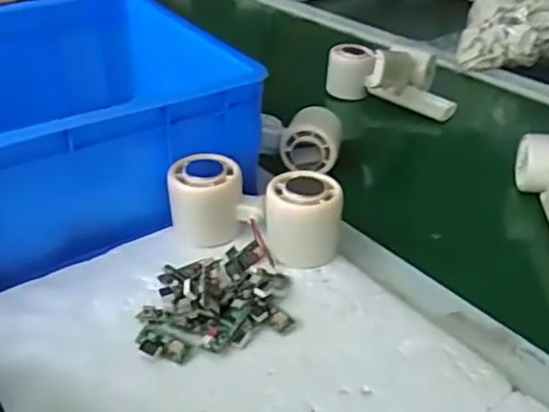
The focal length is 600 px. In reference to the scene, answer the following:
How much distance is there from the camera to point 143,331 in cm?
39.1

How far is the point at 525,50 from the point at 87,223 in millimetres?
625

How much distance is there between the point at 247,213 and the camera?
46.1 cm

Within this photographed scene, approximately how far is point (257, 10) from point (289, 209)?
3.247 feet

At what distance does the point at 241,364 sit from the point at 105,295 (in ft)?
0.39

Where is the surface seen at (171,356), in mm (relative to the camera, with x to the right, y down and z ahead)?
(-64, 93, 374)

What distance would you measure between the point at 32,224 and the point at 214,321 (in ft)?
0.52

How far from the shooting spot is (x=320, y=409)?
0.34m

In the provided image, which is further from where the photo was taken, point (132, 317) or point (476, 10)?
point (476, 10)

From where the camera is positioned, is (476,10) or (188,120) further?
(476,10)

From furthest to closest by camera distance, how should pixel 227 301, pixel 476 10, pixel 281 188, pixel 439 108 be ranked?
1. pixel 476 10
2. pixel 439 108
3. pixel 281 188
4. pixel 227 301

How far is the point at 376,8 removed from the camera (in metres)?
1.24

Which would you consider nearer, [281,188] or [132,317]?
[132,317]

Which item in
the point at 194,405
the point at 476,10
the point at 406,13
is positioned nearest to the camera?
the point at 194,405

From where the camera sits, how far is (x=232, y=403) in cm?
34.8

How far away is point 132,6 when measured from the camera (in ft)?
2.07

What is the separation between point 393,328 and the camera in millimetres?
397

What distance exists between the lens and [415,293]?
0.44 metres

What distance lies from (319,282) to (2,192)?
226 mm

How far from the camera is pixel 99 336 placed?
39.3 cm

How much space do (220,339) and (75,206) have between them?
0.16 meters

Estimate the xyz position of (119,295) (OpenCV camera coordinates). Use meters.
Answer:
(-0.109, 0.063, 0.429)

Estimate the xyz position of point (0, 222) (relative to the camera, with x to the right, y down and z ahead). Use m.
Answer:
(-0.190, 0.012, 0.424)
